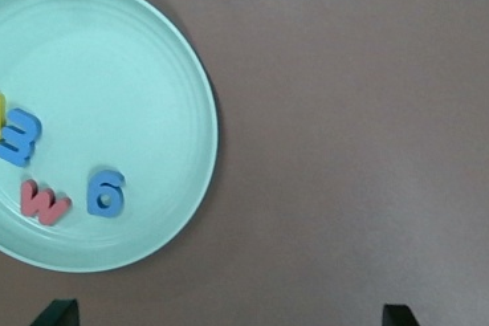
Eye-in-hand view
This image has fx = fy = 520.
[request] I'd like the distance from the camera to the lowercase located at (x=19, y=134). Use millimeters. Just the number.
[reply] 354
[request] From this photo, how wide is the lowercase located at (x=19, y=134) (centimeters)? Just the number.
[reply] 2.4
